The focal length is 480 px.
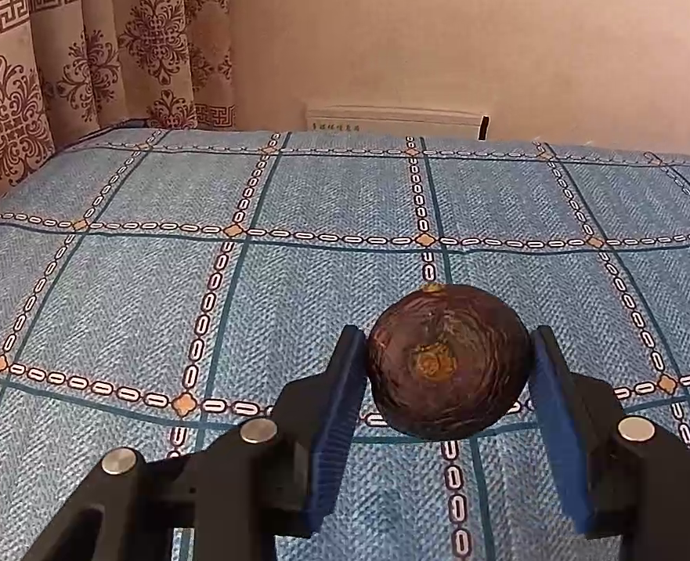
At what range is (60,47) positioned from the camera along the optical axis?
42.8 centimetres

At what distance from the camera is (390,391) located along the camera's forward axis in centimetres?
11.4

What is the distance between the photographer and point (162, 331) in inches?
10.13

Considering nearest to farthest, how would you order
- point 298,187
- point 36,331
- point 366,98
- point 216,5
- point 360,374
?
point 360,374
point 36,331
point 298,187
point 216,5
point 366,98

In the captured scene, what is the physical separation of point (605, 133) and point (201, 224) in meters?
1.054

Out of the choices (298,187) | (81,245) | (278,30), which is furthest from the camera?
(278,30)

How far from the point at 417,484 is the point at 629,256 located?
22.6 centimetres

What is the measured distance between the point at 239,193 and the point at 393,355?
269 mm

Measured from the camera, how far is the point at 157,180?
1.217ft

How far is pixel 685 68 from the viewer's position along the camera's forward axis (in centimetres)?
86.3

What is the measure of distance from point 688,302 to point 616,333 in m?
0.072

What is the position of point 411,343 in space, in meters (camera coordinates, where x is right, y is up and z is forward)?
(0.015, -0.015, 0.113)

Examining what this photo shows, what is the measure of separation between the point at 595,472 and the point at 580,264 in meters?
0.260

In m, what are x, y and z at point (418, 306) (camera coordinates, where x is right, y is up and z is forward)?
(0.018, -0.006, 0.117)

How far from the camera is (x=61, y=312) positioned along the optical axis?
262mm

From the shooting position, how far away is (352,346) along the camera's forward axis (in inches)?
4.56

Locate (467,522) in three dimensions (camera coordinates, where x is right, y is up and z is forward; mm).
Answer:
(47, -106, 185)

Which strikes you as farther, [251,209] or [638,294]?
[251,209]

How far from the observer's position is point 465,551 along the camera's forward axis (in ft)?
0.575

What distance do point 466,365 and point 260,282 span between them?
7.61 inches

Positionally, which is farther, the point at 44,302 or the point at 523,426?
the point at 44,302

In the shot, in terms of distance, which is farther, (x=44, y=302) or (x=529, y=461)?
(x=44, y=302)

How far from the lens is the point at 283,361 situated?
0.246 meters
